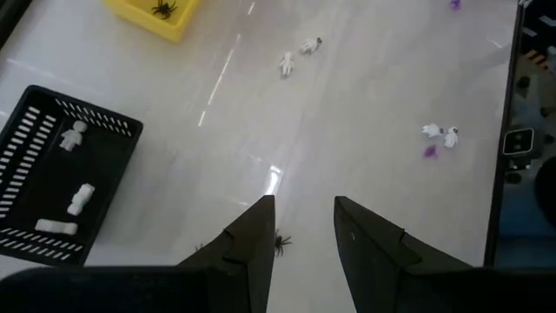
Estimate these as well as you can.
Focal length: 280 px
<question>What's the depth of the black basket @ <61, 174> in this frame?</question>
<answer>0.309 m</answer>
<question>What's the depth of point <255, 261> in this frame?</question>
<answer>0.065 m</answer>
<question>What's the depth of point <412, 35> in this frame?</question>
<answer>0.473 m</answer>
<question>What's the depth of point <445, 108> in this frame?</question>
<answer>0.468 m</answer>
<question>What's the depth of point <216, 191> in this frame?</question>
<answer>0.355 m</answer>
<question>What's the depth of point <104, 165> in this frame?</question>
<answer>0.322 m</answer>
